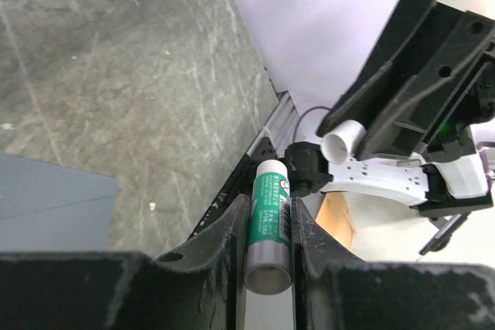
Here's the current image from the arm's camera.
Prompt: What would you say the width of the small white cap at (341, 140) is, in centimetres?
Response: 1.7 centimetres

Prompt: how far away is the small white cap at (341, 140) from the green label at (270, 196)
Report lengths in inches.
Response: 2.1 inches

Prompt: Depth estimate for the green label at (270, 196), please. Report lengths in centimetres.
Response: 14.0 centimetres

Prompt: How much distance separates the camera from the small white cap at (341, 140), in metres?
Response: 0.165 metres

